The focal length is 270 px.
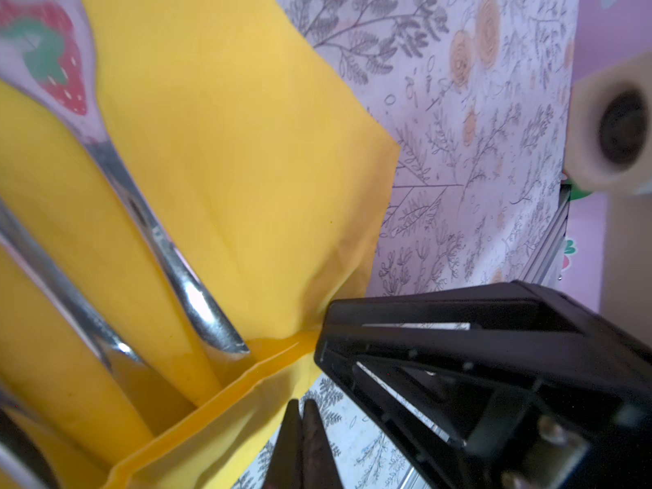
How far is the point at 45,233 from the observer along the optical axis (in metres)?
0.053

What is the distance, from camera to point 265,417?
0.304 ft

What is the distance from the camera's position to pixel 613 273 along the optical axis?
10.5 centimetres

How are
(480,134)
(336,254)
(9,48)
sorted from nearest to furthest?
(9,48), (336,254), (480,134)

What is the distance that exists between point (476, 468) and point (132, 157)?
0.428 ft

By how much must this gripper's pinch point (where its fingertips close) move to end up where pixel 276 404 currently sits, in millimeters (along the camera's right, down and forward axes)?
(-9, -1, 4)

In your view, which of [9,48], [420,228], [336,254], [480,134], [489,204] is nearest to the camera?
[9,48]

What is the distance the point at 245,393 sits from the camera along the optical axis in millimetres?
78

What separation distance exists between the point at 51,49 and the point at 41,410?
2.88 inches

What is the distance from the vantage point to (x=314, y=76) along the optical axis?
9.7cm

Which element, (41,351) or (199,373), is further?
(199,373)

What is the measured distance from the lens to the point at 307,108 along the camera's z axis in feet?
0.316

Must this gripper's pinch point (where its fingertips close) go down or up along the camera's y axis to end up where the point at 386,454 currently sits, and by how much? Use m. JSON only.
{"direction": "down", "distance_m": 0.077}

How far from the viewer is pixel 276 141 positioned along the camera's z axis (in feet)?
0.293

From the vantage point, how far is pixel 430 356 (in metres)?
0.087

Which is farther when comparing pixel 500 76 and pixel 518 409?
pixel 500 76

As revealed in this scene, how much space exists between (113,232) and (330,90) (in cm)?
8.3

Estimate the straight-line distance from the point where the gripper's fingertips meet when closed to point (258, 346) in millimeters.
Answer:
26

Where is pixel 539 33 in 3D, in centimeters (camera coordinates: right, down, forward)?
(17.8, -16.6, 25.5)

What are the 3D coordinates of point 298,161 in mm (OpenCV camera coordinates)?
(-10, -27, 96)

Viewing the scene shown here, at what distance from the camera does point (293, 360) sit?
0.097 m

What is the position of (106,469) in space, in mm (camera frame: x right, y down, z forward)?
(-60, 57, 67)

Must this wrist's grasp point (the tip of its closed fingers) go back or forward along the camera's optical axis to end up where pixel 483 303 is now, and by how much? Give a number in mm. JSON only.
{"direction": "forward", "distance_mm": 18}

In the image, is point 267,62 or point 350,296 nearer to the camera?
point 267,62

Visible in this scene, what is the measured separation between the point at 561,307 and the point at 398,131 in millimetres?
95

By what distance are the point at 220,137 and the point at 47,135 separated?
37 mm

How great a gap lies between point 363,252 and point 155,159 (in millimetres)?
90
